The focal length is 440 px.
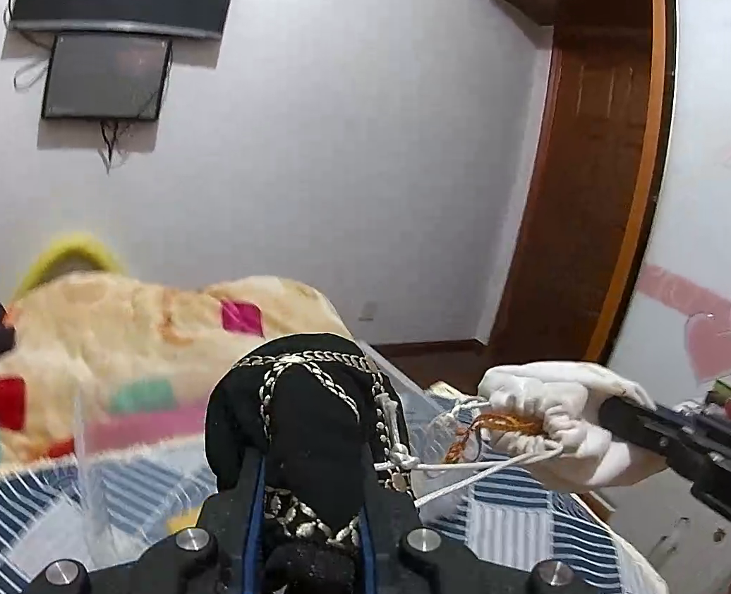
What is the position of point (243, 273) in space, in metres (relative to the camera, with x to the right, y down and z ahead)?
(-0.475, -0.098, 1.660)

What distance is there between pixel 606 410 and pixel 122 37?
1.510 meters

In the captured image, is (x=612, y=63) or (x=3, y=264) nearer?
(x=3, y=264)

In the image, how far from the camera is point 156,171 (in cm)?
133.7

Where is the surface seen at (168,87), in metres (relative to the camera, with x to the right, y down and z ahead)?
(-0.642, -0.743, 1.252)

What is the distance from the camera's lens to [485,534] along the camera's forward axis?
298 mm

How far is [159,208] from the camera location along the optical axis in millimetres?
1386

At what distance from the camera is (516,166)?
2.343m

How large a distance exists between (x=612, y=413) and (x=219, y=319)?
0.703 metres

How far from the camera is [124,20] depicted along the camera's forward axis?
1020 mm

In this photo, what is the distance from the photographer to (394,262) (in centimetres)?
206.8

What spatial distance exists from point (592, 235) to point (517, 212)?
51.1 centimetres

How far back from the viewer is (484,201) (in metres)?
2.274

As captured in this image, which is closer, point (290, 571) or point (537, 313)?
point (290, 571)

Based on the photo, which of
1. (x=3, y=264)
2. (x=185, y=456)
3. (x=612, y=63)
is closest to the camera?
(x=185, y=456)

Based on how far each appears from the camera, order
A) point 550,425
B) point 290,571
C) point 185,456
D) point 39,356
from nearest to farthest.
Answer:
point 290,571
point 550,425
point 185,456
point 39,356

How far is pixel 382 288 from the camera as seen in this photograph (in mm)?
2091

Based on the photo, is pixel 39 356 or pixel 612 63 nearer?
pixel 39 356

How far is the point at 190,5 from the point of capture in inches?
44.28

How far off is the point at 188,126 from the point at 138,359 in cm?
104.1

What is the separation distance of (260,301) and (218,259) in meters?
0.815

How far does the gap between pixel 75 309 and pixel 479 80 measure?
2.078 meters

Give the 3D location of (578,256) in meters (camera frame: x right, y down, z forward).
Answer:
(1.106, -0.233, 2.050)
